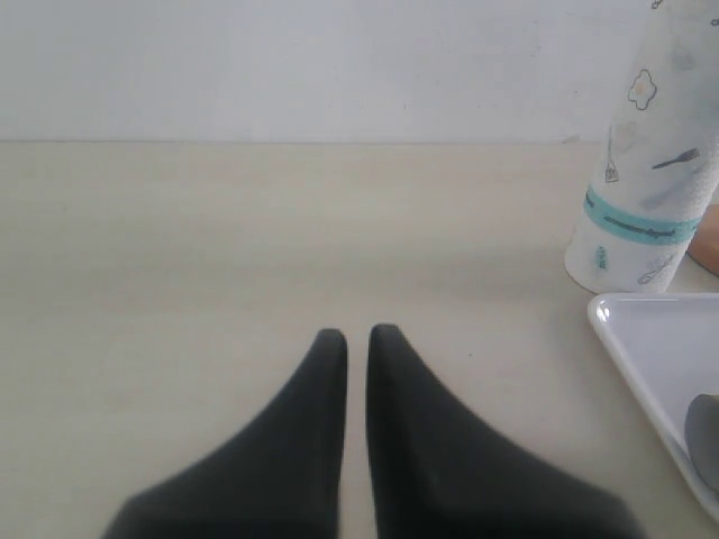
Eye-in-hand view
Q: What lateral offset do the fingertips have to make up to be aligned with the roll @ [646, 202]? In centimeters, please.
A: Around 20 cm to the right.
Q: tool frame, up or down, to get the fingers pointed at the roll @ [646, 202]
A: Move the gripper down.
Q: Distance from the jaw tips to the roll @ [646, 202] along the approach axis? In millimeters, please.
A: Still 270 mm.
